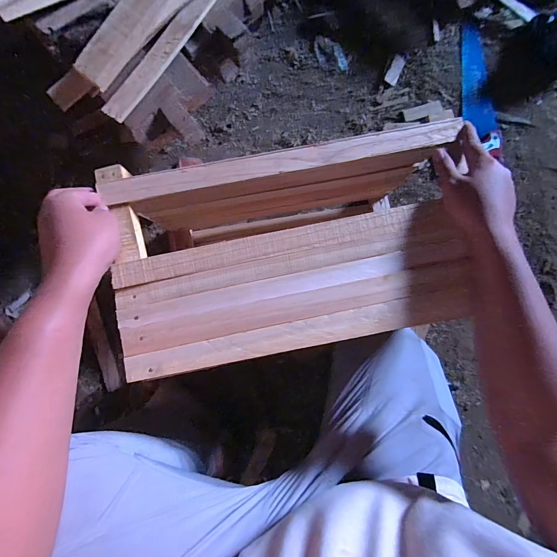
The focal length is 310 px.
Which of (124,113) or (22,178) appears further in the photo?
(22,178)

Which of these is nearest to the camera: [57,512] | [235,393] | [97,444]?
[57,512]

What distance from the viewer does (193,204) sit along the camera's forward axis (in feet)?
2.319

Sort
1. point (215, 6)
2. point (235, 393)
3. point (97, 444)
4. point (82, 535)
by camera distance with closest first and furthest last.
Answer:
point (82, 535)
point (97, 444)
point (215, 6)
point (235, 393)

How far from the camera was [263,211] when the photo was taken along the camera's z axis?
76.1 centimetres

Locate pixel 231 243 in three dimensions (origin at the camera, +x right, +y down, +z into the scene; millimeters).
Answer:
(-64, -47, 417)

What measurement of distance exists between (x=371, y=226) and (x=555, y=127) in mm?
730

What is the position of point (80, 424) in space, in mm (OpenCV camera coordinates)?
(-443, 327, 699)

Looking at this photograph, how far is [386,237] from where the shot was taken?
419 millimetres

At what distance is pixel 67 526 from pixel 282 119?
830mm

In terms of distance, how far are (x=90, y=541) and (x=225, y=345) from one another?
22.4 centimetres

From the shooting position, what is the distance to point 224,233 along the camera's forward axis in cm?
77.0

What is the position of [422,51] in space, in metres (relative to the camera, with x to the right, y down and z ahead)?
(0.372, -0.586, 0.785)

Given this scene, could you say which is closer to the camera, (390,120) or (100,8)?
(100,8)

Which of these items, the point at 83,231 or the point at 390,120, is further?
the point at 390,120

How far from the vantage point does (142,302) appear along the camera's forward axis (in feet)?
1.347

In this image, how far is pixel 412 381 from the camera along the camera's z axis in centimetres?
53.9

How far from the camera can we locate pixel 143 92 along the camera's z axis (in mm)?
411

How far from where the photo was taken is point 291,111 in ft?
2.583

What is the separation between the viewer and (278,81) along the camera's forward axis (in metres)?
0.784

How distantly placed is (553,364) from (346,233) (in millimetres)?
271

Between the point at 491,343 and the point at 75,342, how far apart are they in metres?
0.457

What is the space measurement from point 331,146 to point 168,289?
30.1 cm
